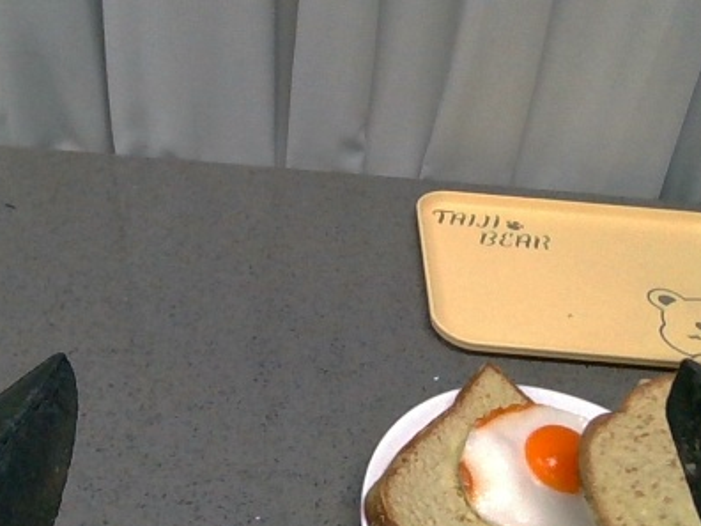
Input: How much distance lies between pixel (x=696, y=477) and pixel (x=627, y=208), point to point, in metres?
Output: Approx. 0.690 m
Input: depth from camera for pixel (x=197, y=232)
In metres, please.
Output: Approx. 0.639 m
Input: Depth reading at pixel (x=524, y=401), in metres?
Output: Approx. 0.398 m
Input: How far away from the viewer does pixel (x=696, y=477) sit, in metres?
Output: Approx. 0.096 m
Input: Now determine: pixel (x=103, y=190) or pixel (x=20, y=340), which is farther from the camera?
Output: Pixel (x=103, y=190)
